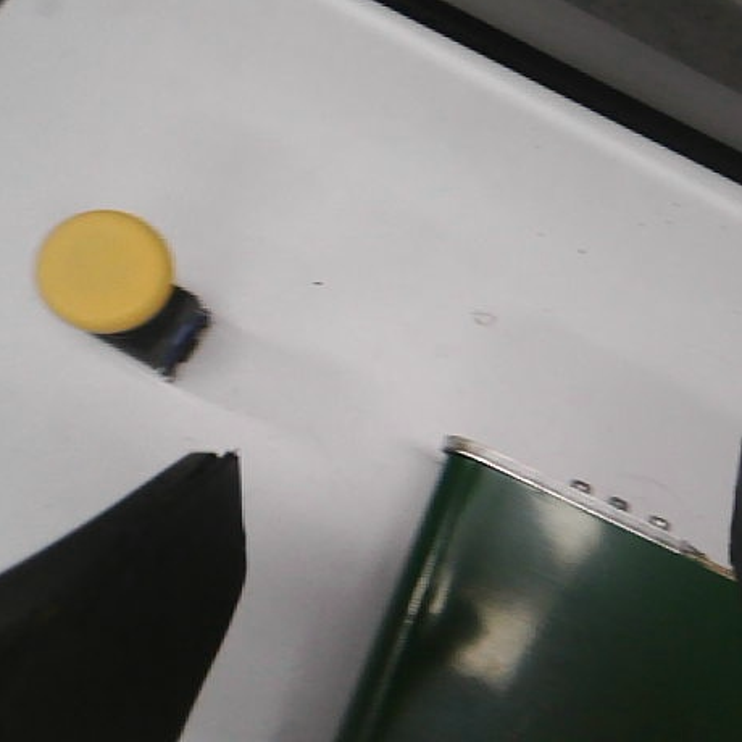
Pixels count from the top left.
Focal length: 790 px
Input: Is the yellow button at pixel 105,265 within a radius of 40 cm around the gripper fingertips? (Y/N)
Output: Y
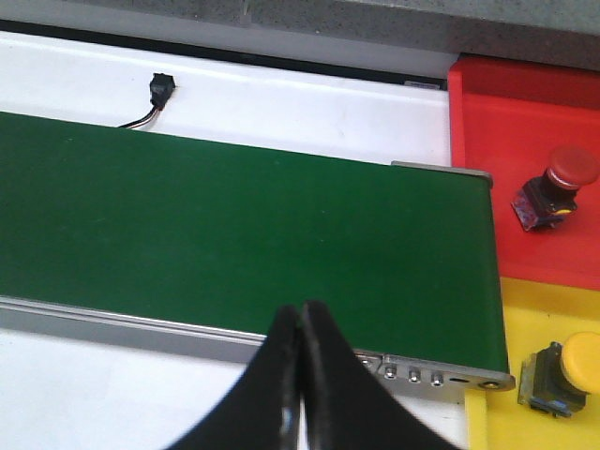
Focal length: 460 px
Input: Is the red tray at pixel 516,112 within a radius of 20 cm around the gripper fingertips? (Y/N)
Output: N
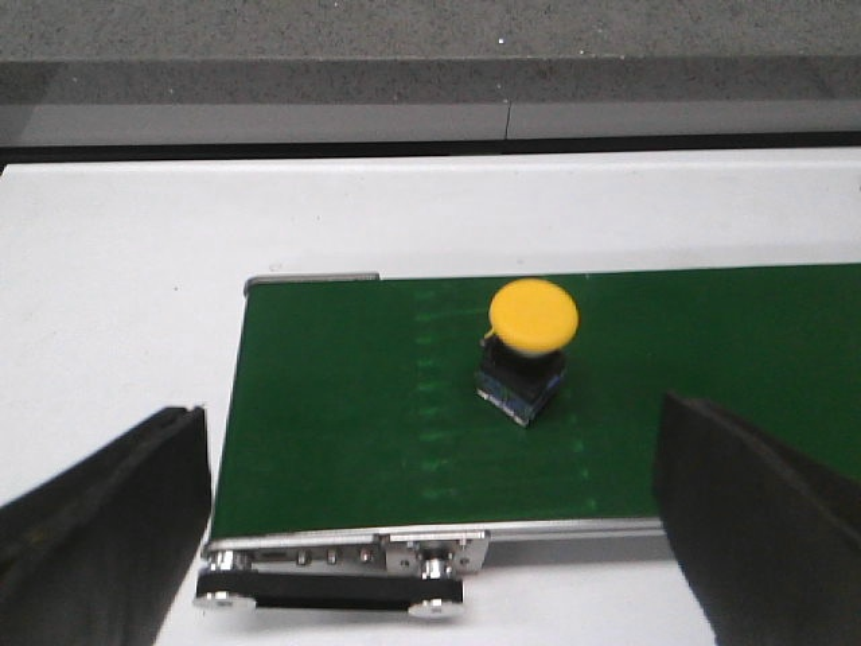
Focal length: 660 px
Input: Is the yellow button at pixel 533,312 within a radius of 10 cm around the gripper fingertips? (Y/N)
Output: N
